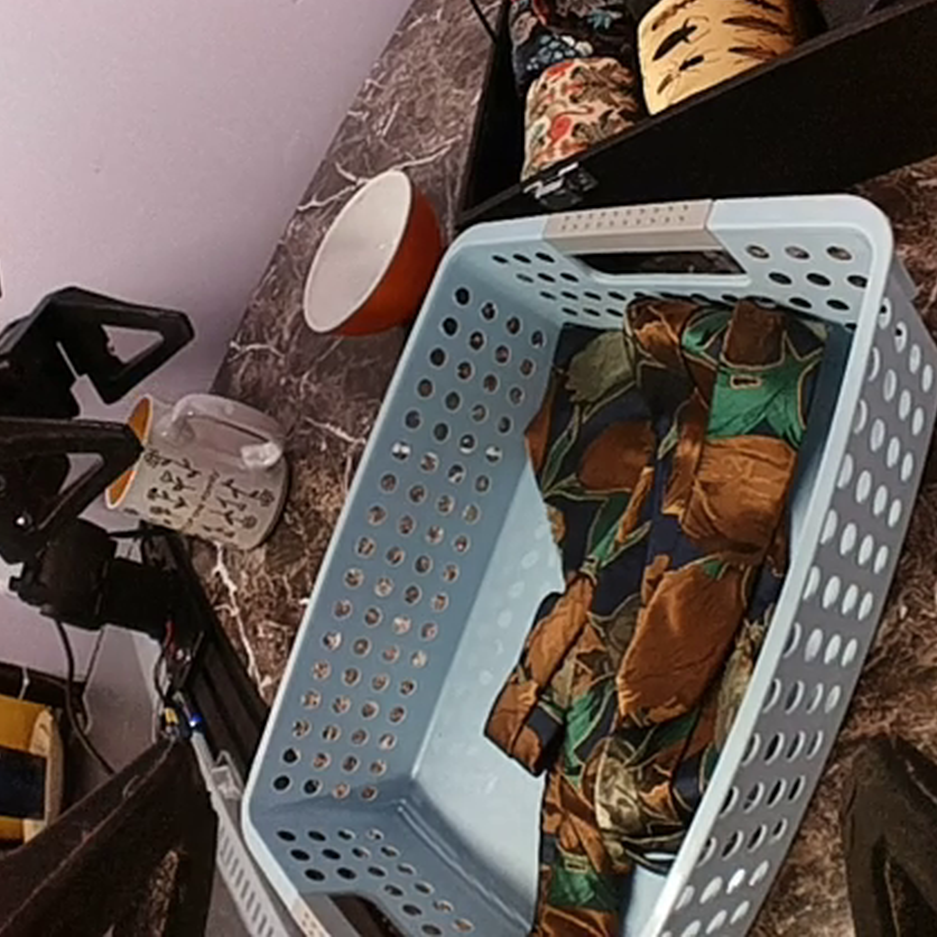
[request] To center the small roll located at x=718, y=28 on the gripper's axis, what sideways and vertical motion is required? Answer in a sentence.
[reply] For the TCP to aim directly at the small roll located at x=718, y=28, the required in-plane correction is 7.5 cm to the right and 10.2 cm up.
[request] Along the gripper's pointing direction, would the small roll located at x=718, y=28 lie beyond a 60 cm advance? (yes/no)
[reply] no
